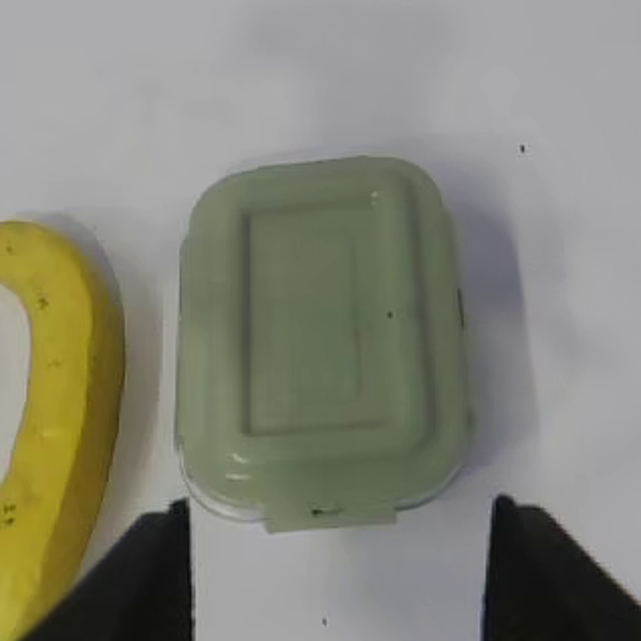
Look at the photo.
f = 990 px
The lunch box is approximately 10.6 centimeters in width.
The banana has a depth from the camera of 38.0 centimeters.
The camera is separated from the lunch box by 35.9 centimeters.
